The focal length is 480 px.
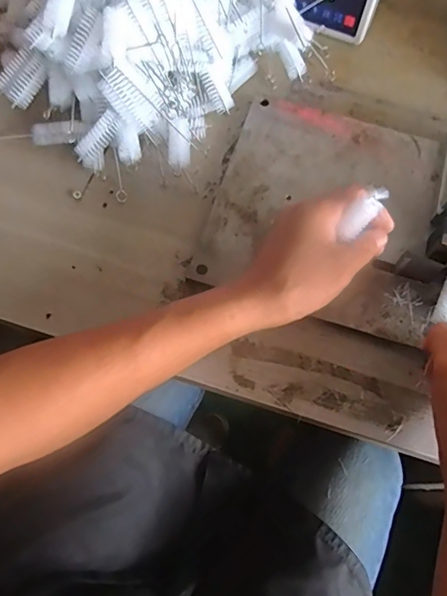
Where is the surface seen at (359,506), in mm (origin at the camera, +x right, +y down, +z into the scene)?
(138, 212, 483)

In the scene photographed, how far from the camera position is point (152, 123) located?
0.450 meters

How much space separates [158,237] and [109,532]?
11.42 inches

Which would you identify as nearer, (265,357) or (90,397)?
(90,397)

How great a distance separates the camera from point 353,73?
0.540 metres

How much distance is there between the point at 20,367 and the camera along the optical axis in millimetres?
335

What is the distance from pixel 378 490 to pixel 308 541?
93 millimetres

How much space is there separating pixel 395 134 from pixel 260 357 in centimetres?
27.8

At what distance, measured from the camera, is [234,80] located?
0.510 m

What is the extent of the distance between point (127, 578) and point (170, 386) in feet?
0.621

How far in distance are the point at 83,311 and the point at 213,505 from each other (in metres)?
0.252

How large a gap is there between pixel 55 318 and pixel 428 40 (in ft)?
1.737

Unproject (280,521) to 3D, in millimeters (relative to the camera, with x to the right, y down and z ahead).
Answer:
(59, 227, 487)

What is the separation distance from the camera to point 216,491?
1.701ft

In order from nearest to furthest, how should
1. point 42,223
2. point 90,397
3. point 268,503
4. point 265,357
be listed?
point 90,397 → point 265,357 → point 42,223 → point 268,503

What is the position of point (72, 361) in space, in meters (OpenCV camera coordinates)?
(-0.106, 0.044, 0.341)

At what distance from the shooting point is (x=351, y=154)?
0.482m

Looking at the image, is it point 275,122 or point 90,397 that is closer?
point 90,397

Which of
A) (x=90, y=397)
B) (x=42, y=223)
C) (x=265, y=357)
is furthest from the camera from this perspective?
(x=42, y=223)

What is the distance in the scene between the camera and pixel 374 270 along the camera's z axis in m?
0.425

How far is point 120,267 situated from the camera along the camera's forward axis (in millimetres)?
441

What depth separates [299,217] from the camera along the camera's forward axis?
1.204ft
